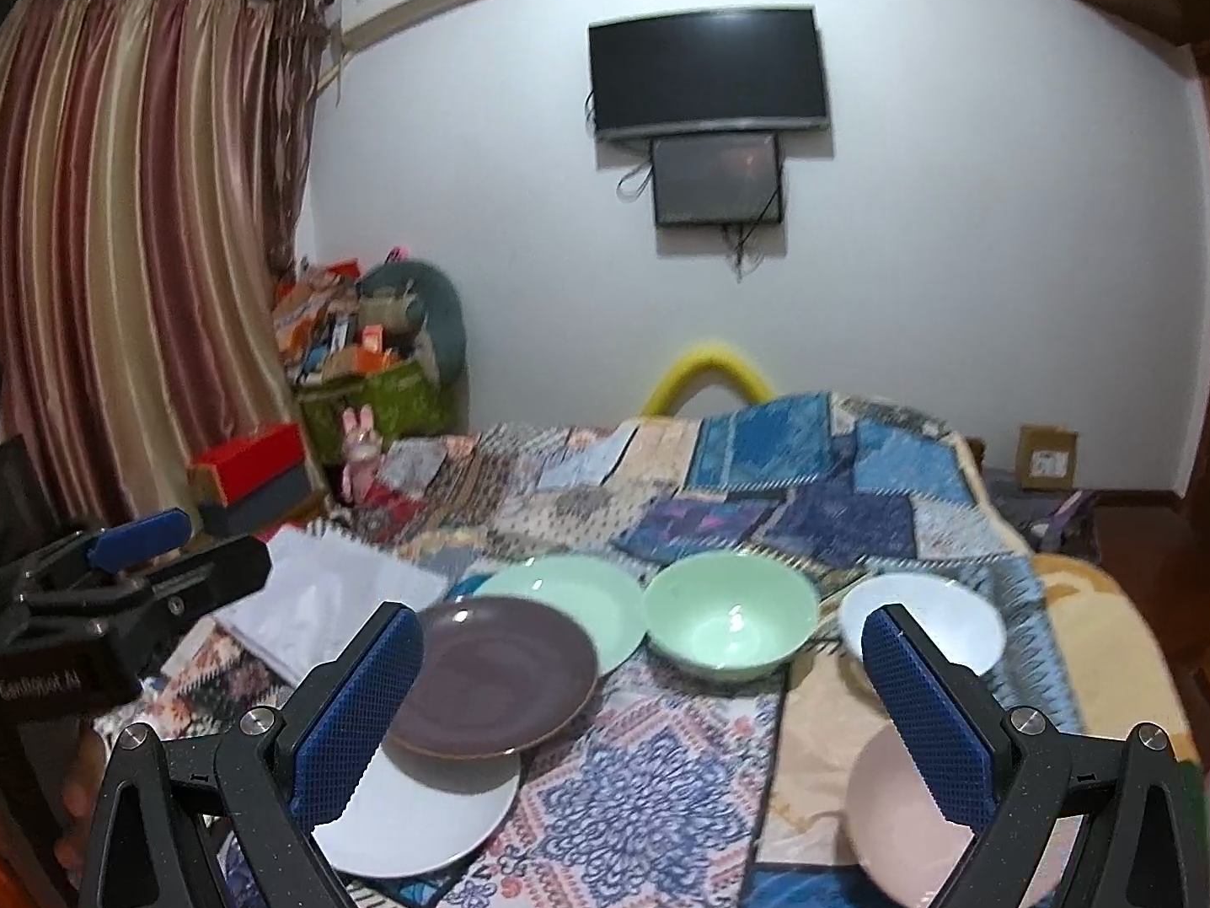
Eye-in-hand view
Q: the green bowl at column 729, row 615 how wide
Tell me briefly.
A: Around 14.0 cm, I'd say.
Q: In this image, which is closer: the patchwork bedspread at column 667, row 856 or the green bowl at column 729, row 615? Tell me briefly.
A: the patchwork bedspread
